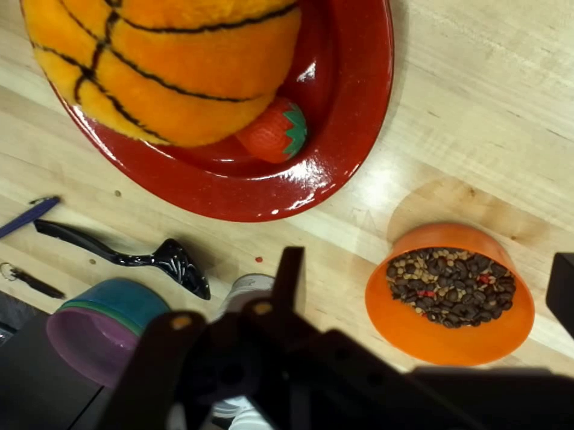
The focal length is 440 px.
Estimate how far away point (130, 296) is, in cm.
43.0
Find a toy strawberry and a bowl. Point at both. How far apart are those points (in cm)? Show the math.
Toy strawberry: at (274, 130), depth ~ 27.6 cm
Bowl: at (444, 346), depth ~ 33.6 cm
Offset in the image plane ~ 19.3 cm
Depth offset = 33.6 - 27.6 = 6.0 cm
Straight-line distance = sqrt(offset in the image plane**2 + depth offset**2) = sqrt(19.3**2 + 6.0**2) = 20.2 cm
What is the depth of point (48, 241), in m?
0.454
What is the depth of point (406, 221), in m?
0.338
